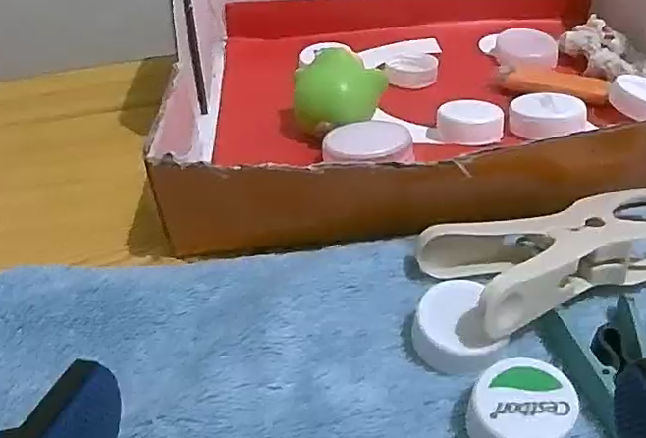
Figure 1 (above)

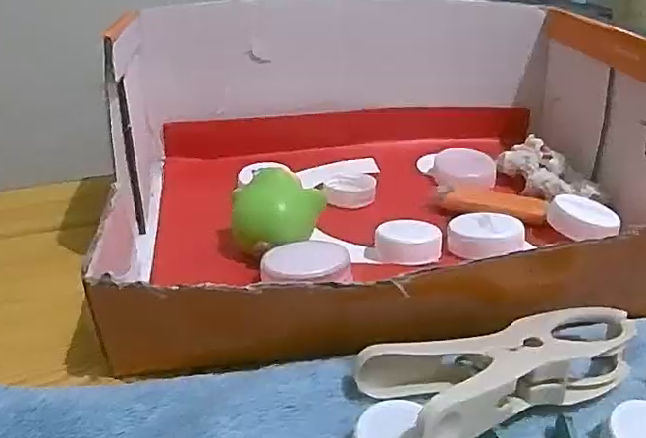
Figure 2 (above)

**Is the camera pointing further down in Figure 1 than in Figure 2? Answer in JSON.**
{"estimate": "yes"}

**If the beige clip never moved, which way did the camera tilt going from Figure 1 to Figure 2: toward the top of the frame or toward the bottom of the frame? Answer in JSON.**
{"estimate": "toward the top of the frame"}

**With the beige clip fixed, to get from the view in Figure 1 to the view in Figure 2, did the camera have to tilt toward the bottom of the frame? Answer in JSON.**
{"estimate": "no"}

